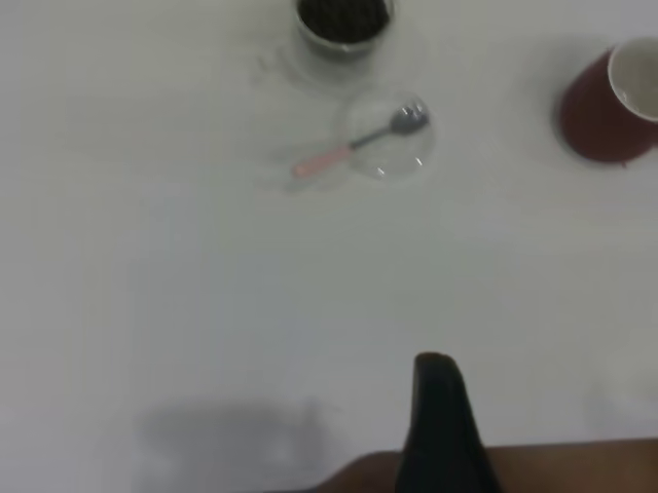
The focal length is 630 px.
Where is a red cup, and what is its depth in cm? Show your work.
Pixel: (609, 110)
Edges: (608, 51), (608, 161)
Size in pixels = 161 - 51 = 110 px
Physical size ≈ 9.5 cm
Depth = focal length * physical size / size in pixels = 630 * 9.5 / 110 = 54.4 cm
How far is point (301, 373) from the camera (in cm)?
50.3
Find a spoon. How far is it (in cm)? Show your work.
Pixel: (409, 118)
Edges: (304, 177), (426, 109)
Size in pixels = sqrt((426 - 304)^2 + (177 - 109)^2) = 140 px
Physical size ≈ 12.8 cm
Depth = focal length * physical size / size in pixels = 630 * 12.8 / 140 = 57.6 cm
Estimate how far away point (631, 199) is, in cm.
57.0
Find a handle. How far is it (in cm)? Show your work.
Pixel: (319, 163)
Edges: (293, 174), (352, 150)
Size in pixels = sqrt((352 - 293)^2 + (174 - 150)^2) = 64 px
Physical size ≈ 5.7 cm
Depth = focal length * physical size / size in pixels = 630 * 5.7 / 64 = 56.1 cm
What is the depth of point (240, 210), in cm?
53.1
